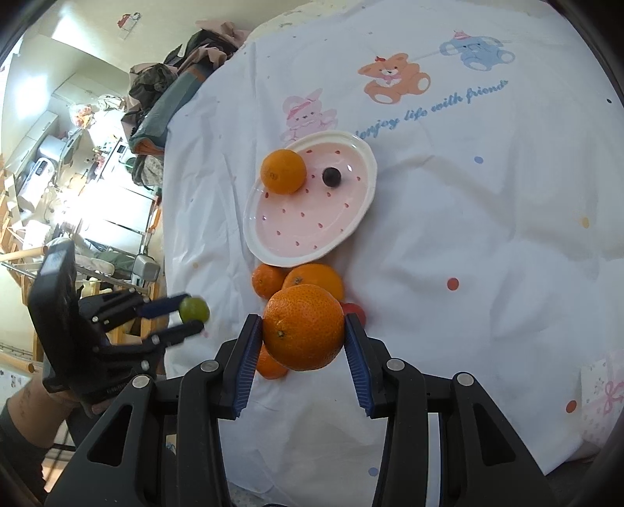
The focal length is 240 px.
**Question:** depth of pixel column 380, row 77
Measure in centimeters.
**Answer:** 28.0 cm, roughly.

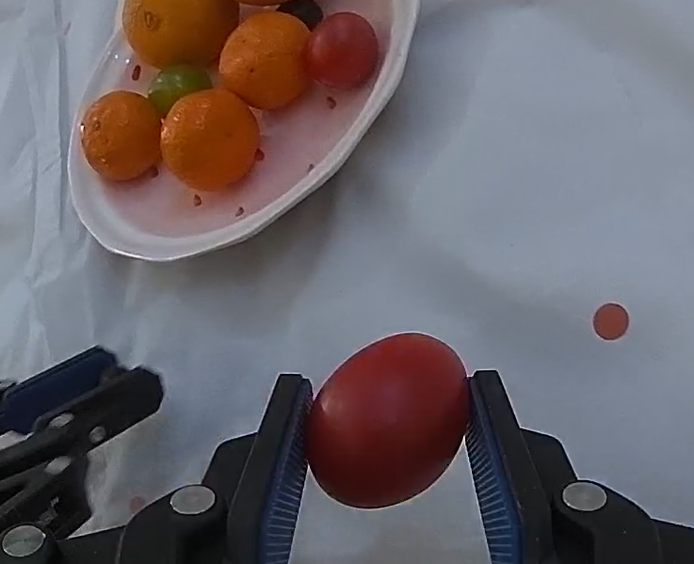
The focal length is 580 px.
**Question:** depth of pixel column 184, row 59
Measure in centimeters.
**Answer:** 26.6 cm, roughly.

